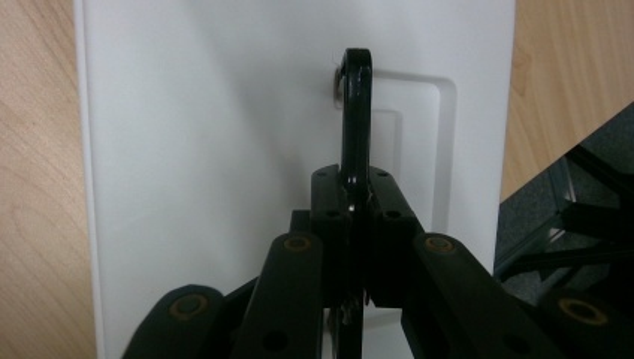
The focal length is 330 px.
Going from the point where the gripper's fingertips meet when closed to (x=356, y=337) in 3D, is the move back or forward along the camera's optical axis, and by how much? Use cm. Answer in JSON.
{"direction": "back", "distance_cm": 2.6}

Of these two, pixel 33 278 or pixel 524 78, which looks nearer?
pixel 33 278

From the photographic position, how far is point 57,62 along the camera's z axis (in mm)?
136

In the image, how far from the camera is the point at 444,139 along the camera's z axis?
0.209 metres

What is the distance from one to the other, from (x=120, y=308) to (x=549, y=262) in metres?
1.280

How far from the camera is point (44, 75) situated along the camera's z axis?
13.4cm

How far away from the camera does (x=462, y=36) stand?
8.02 inches

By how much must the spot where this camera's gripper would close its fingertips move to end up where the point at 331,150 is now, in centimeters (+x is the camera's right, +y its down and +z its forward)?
(-0.1, -2.3, 7.1)

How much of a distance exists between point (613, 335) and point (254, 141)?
14.8cm

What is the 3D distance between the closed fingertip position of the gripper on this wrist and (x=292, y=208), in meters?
0.071

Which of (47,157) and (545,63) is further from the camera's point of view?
(545,63)

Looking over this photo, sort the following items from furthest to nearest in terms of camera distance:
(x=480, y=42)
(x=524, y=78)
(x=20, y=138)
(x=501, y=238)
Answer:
(x=501, y=238), (x=524, y=78), (x=480, y=42), (x=20, y=138)

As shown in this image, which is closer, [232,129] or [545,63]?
[232,129]

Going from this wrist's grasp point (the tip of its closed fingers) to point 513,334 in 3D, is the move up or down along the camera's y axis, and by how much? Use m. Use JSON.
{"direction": "down", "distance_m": 0.017}

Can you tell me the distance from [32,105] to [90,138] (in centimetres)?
2.4

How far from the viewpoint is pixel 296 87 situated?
173mm

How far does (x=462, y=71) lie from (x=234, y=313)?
203 millimetres

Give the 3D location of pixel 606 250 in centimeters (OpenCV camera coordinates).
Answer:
(91.6, 22.6, 101.9)

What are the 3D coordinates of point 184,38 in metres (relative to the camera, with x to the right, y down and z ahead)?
(-0.061, -0.066, 0.151)

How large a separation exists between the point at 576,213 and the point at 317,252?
1.408 m

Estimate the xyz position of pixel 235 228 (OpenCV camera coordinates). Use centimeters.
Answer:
(-4.2, 2.6, 17.0)

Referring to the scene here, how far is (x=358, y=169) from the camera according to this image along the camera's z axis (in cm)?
9.1

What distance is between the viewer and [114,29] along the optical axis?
0.464 feet

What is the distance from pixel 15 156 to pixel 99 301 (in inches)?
2.86

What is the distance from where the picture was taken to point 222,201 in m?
0.166

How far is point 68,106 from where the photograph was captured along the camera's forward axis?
139 mm

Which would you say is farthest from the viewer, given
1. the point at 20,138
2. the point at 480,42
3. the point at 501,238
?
the point at 501,238
